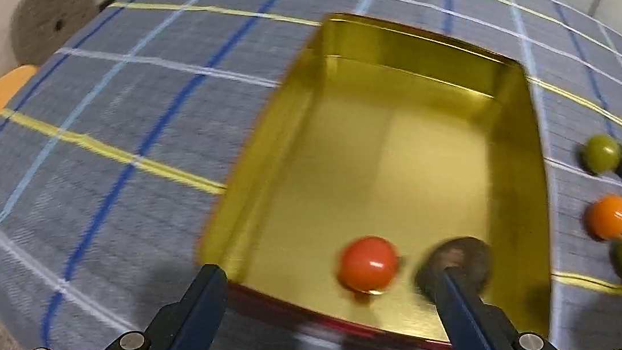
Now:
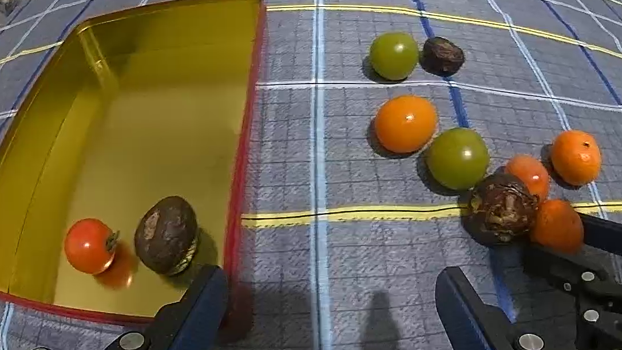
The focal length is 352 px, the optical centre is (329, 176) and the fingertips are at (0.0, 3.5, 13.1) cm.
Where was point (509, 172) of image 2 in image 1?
out of view
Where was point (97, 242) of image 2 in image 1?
[388, 264]
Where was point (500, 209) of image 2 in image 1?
out of view
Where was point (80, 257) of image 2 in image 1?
[363, 273]
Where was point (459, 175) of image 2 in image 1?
out of view
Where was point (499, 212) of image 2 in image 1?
out of view
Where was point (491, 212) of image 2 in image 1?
out of view
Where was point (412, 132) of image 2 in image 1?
[616, 225]
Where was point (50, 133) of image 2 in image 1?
[281, 115]
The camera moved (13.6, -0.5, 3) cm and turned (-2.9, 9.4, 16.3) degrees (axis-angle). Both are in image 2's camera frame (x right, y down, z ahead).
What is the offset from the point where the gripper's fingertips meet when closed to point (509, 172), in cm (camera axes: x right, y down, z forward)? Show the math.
Match in image 1: out of view, so can't triangulate
Estimated depth: about 18.8 cm
Right of the camera: about 10.6 cm
Down from the camera: about -0.2 cm
From the fingertips = (right, down, depth) - fingertips = (10.6, -0.2, 18.8) - (0.0, 3.5, 13.1) = (10.6, -3.7, 5.7) cm
Between the fingers? no
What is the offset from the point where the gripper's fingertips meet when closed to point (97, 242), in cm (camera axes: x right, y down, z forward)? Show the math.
Match in image 1: (388, 264)
Lens distortion: too large to triangulate
Estimated depth: about 15.4 cm
Right of the camera: about -12.2 cm
Down from the camera: about 3.5 cm
From the fingertips = (right, down, depth) - fingertips = (-12.2, 3.5, 15.4) - (0.0, 3.5, 13.1) = (-12.2, 0.0, 2.3) cm
Between the fingers? no
